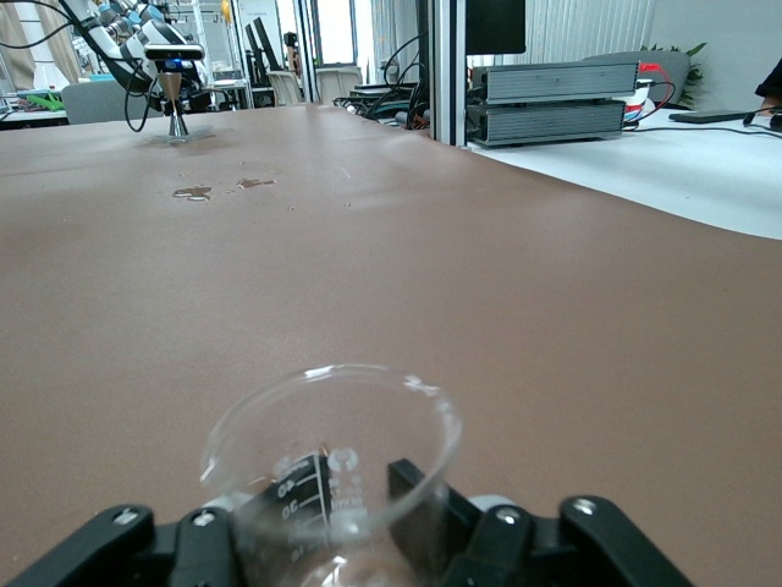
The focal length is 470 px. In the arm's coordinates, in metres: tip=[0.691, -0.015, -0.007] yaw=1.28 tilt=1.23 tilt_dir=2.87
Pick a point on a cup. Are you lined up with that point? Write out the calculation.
Cup: pixel (351, 525)
Going straight down, the gripper lands at: (362, 467)
Offset right in the picture ≈ 0.001 m
Offset up in the picture ≈ -0.041 m
Picture right, in the arm's axes = (cos(yaw), sin(yaw)) = (cos(1.28), sin(1.28)) = (0.287, 0.958)
Picture up, in the arm's axes = (-sin(yaw), cos(yaw)) = (-0.958, 0.287)
Move = offset right · picture right + offset up · picture up = 0.001 · (0.287, 0.958) + (-0.041) · (-0.958, 0.287) = (0.040, -0.011) m
New position = tip + move = (0.691, -0.015) + (0.040, -0.011) = (0.731, -0.026) m
Length of the move = √(0.040² + (-0.011)²) = 0.041 m
Lined up (within 0.02 m)? 0.041 ≥ 0.02, so no
